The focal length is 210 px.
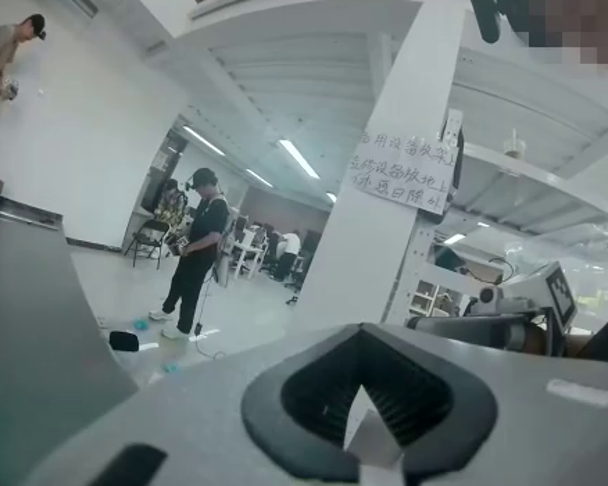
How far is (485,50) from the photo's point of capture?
0.559 m

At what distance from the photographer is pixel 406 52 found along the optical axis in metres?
0.538

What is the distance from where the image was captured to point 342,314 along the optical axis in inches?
20.38

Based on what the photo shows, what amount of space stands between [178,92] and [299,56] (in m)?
2.524

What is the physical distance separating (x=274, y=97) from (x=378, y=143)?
101.68 inches

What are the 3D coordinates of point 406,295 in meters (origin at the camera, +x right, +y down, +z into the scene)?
(0.279, 0.152, 0.533)

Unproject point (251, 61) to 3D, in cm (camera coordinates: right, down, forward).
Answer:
(-67.9, -195.6, 187.5)

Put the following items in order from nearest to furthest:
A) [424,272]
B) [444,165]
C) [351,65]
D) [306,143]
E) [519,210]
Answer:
[444,165]
[424,272]
[519,210]
[351,65]
[306,143]

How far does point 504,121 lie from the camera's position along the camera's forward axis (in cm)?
104.6

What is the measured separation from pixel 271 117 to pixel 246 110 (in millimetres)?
401

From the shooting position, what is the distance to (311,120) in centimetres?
262.4

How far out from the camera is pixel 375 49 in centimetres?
99.0

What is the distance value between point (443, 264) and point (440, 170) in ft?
1.002

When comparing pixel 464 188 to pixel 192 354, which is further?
pixel 192 354

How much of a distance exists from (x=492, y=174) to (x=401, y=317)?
1.998ft

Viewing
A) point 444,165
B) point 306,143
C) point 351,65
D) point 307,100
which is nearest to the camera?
point 444,165

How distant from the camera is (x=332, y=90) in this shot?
187.6 cm

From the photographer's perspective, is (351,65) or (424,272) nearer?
(424,272)

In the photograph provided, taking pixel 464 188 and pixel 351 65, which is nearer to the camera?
pixel 464 188

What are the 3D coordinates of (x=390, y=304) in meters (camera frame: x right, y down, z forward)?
(0.235, 0.177, 0.541)

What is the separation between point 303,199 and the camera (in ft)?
15.241

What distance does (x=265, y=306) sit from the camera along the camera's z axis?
3697 mm

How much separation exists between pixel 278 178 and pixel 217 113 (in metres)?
1.788
